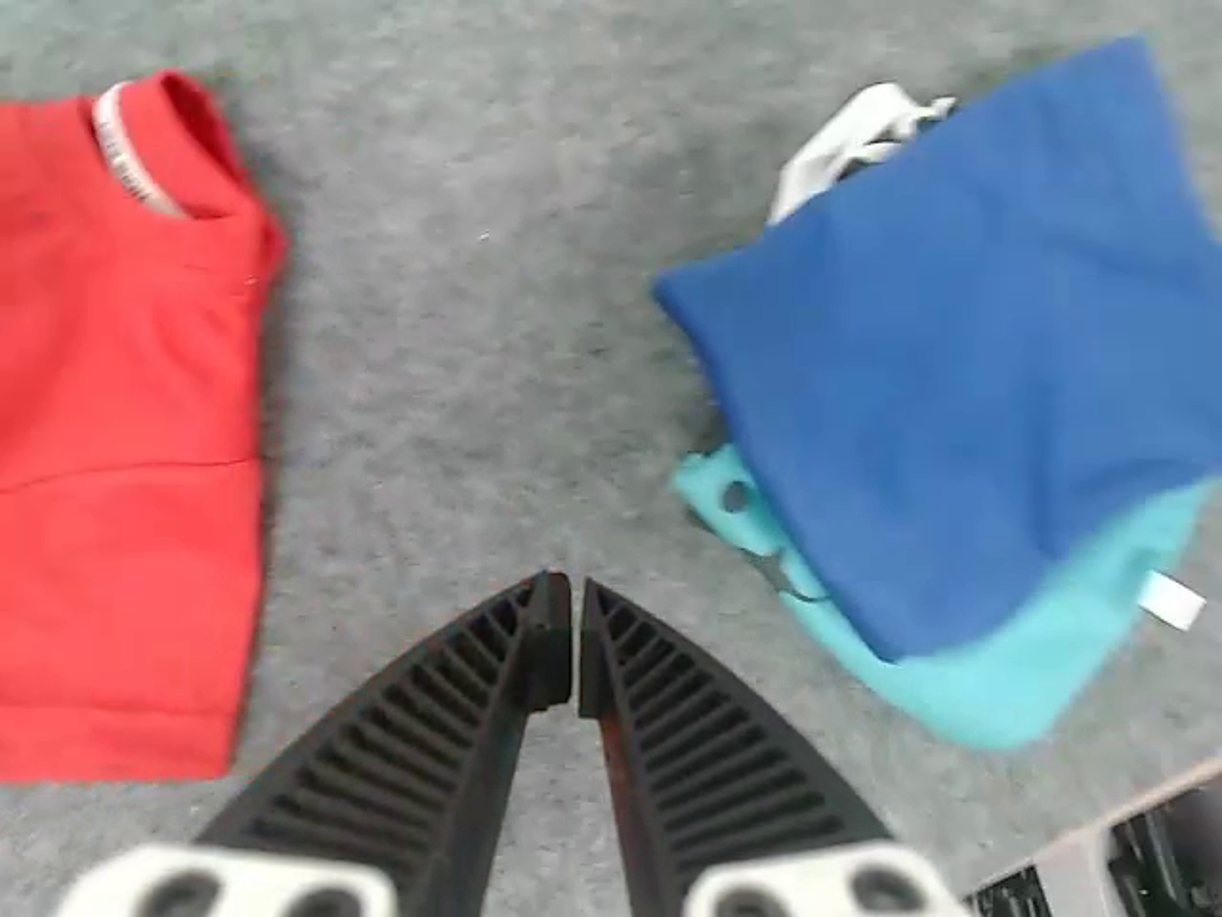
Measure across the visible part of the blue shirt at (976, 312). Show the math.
True size ≈ 12.7 cm
Endpoints: (891, 158), (1097, 527)
Apparent size = √((1097 - 891)² + (527 - 158)²) = 423 px
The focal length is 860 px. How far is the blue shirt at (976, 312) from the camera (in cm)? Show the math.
Distance from the camera = focal length × true size / apparent size = 860 × 12.7 / 423 = 25.8 cm
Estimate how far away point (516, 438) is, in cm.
29.2
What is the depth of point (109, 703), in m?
0.256
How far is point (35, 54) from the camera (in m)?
0.267
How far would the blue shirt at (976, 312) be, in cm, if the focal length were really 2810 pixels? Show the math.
Distance from the camera = focal length × true size / apparent size = 2810 × 12.7 / 423 = 84.4 cm
